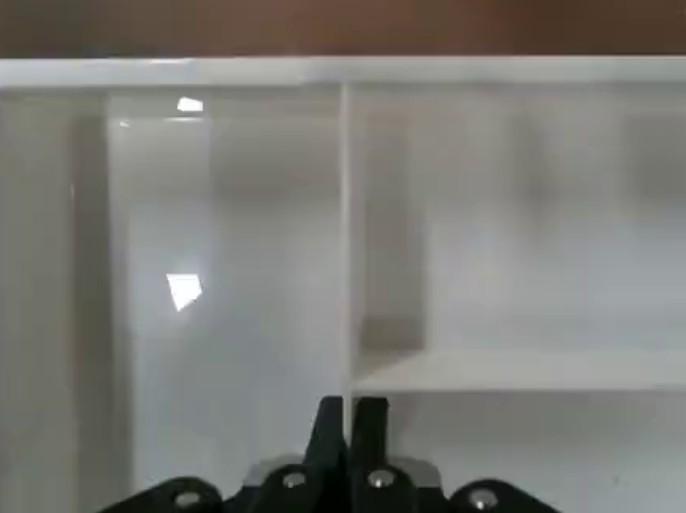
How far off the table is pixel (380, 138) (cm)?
15.1cm
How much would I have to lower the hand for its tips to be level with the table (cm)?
15.8cm
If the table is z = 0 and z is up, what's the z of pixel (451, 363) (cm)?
14.6cm
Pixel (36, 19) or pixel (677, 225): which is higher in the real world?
pixel (677, 225)
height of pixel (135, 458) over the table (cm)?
14.0cm
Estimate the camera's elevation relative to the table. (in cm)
31.7cm
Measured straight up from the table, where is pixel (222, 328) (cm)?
14.2cm
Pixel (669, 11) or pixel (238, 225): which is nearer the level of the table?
pixel (669, 11)
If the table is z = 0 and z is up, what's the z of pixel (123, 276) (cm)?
14.3cm
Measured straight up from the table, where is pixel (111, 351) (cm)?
14.2cm
